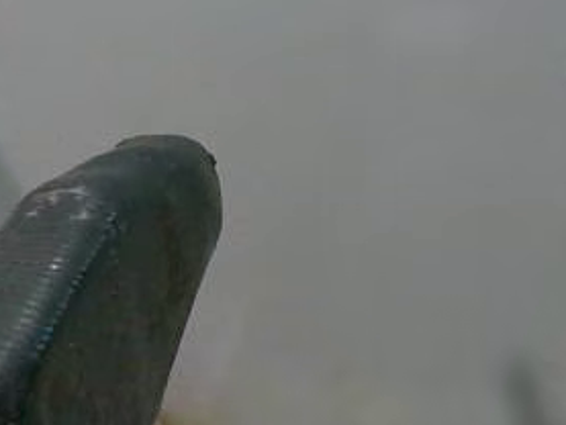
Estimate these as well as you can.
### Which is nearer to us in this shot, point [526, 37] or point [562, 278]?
point [526, 37]

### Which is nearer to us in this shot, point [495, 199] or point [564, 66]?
point [564, 66]

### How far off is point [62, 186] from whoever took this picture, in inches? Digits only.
3.2

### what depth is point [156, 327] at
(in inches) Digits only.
3.4

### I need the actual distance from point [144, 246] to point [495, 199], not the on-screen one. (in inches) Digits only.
12.6

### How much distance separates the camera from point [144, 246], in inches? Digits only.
3.2

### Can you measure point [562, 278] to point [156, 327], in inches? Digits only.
13.7

